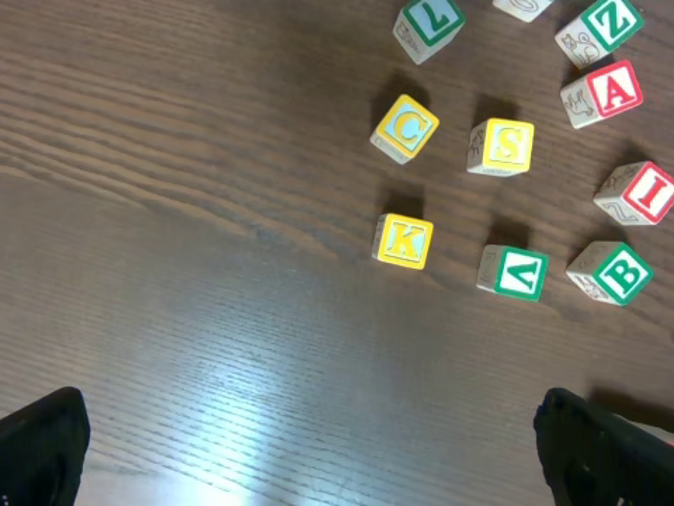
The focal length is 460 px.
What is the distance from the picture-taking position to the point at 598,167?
0.325 metres

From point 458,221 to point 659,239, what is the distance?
0.142 metres

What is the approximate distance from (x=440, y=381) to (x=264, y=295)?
5.40 inches

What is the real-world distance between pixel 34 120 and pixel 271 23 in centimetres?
17.6

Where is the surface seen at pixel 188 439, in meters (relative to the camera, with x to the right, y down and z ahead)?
(-0.106, 0.132, 0.317)

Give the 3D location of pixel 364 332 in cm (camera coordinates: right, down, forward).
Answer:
(1.9, 5.5, 32.1)

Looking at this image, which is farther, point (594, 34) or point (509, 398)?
point (509, 398)

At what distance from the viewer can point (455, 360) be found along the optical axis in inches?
12.82

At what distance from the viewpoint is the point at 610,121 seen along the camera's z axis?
32.4cm

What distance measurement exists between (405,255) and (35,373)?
27.0cm

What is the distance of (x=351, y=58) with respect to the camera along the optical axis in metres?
0.311

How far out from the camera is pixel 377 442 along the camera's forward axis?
12.80 inches

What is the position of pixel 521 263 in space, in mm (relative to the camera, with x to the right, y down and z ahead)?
(115, 7, 294)

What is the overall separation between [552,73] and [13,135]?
0.373 m

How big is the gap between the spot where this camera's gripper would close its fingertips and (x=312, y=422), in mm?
243

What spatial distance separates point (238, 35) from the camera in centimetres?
30.5

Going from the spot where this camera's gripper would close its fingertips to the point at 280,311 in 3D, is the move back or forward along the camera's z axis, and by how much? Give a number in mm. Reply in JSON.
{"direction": "forward", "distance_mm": 221}

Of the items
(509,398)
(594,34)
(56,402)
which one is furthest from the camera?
(509,398)

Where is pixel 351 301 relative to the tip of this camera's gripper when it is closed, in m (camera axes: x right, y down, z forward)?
(0.017, 0.000, 0.224)

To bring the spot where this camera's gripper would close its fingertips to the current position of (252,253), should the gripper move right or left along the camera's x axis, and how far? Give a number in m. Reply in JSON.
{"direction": "left", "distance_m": 0.052}

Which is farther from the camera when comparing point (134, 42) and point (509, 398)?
point (509, 398)

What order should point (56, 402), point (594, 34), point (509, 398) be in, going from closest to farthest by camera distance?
point (56, 402) < point (594, 34) < point (509, 398)

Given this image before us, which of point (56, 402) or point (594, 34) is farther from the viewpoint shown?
point (594, 34)

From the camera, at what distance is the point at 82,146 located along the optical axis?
11.88 inches

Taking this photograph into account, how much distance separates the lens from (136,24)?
30.0cm

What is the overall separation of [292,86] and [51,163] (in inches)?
6.89

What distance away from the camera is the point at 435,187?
319 mm
